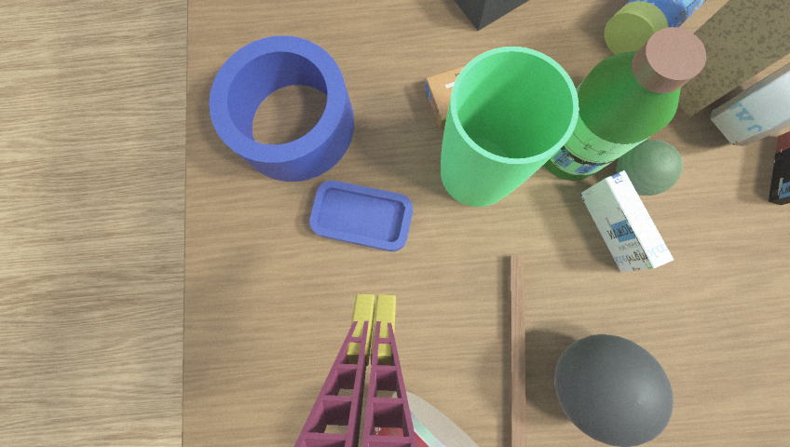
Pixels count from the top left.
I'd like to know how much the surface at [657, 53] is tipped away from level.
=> about 0 degrees
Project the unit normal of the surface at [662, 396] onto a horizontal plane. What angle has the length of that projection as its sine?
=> about 29 degrees
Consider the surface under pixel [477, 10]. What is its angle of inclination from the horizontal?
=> about 90 degrees
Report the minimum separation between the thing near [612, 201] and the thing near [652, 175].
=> about 1.0 centimetres
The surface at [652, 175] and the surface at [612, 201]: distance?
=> about 3.5 centimetres
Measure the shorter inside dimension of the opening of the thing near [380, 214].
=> about 3.4 centimetres
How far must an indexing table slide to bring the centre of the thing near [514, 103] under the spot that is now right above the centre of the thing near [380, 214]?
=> about 10.3 centimetres
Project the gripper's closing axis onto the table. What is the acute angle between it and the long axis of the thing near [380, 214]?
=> about 10 degrees
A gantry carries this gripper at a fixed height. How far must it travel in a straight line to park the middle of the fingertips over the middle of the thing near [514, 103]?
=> about 12.7 centimetres
